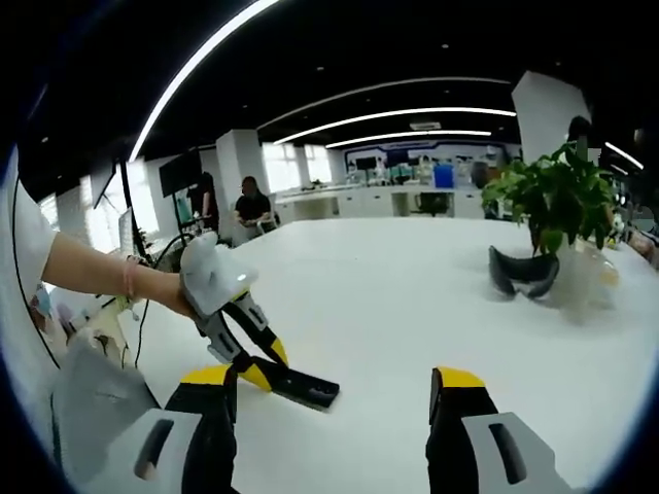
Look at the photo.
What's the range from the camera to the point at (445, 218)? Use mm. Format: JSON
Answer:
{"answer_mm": 946}
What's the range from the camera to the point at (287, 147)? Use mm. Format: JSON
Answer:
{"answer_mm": 4511}
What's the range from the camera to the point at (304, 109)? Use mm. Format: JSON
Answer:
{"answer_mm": 3167}
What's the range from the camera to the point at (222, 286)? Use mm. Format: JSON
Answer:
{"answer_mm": 192}
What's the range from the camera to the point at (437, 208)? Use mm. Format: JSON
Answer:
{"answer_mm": 2896}
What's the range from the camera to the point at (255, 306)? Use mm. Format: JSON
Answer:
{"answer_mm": 279}
